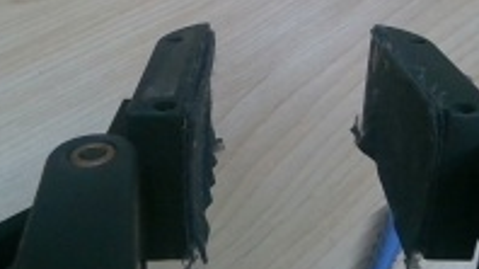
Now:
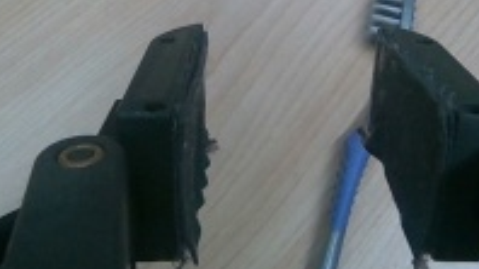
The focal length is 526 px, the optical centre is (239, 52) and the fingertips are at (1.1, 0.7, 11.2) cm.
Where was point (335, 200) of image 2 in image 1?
out of view
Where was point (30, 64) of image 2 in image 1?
[89, 79]
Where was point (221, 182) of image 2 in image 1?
[255, 232]
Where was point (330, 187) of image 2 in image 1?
[364, 258]
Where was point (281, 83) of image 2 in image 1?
[330, 144]
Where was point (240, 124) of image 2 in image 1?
[283, 177]
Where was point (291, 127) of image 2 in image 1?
[333, 189]
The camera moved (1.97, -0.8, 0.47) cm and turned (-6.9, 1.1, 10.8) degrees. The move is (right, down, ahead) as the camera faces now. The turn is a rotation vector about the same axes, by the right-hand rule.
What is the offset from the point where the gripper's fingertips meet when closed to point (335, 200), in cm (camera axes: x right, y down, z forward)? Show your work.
In image 1: out of view, so can't triangulate
Depth by eye ≈ 19.0 cm
Right of the camera = (x − centre x) × depth ÷ focal length = (335 − 239) × 19.0 ÷ 526 = 3.5 cm
Down from the camera = (y − centre y) × depth ÷ focal length = (200 − 52) × 19.0 ÷ 526 = 5.3 cm
Offset = (right, down, depth) − fingertips = (3.5, 5.3, 19.0) − (1.1, 0.7, 11.2) = (2.4, 4.6, 7.8) cm
Would closing now pinch that exact spot? no
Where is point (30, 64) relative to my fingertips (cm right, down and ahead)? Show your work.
In image 1: (89, 79)
Lens distortion: small
Corrected for the turn = (89, 79) rotated by (6.9, -1.1, -10.8) degrees = (80, 45)
Disparity in x = 80 − 30 = 50 px
Pixels from centre = 80 − 239 = -159 px
Depth = (focal length × move right − pixels from centre × move ahead) ÷ disparity = (526 × 1.97 − (-159) × 0.47) ÷ 50 = (1036.22 − (-74.73)) ÷ 50 = 1110.95 ÷ 50 = 22.2 cm
Right of the camera = (x − centre x) × depth ÷ focal length = (30 − 239) × 22.2 ÷ 526 = -8.8 cm
Down from the camera = (y − centre y) × depth ÷ focal length = (64 − 52) × 22.2 ÷ 526 = 0.5 cm
Offset = (right, down, depth) − fingertips = (-8.8, 0.5, 22.2) − (1.1, 0.7, 11.2) = (-9.9, -0.2, 11.0) cm
Would closing now pinch that exact spot? no
